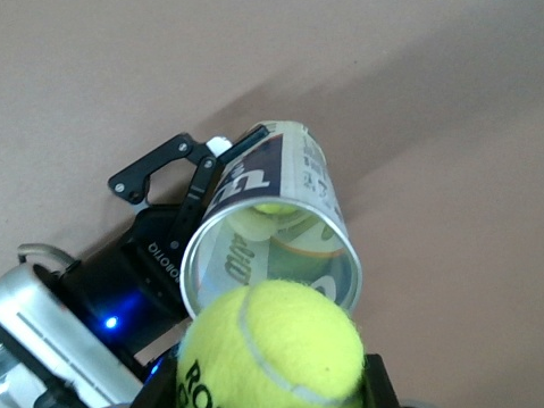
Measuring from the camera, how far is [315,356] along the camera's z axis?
0.130 meters

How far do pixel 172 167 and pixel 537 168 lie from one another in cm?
31.9

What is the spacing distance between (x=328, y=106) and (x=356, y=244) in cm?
13.0

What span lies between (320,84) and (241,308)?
0.256 metres

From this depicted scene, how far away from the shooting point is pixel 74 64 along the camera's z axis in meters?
0.356

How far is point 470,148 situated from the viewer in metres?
0.369

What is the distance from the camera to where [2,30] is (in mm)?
348

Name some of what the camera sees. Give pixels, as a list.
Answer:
- upright clear tennis ball can (275, 234)

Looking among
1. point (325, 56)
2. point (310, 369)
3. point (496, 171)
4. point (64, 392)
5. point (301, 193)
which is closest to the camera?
point (310, 369)

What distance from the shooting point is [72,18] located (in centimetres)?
34.4

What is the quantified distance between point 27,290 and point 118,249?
0.242 feet

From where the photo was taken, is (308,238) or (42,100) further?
(42,100)

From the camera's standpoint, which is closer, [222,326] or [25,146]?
[222,326]

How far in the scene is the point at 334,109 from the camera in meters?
0.361

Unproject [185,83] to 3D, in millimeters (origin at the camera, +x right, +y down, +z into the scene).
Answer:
(-68, -96, 358)

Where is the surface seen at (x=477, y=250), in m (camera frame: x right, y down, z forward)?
(0.195, 0.044, 0.403)

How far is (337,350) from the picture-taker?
135 millimetres

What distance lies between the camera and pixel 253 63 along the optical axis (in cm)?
35.1
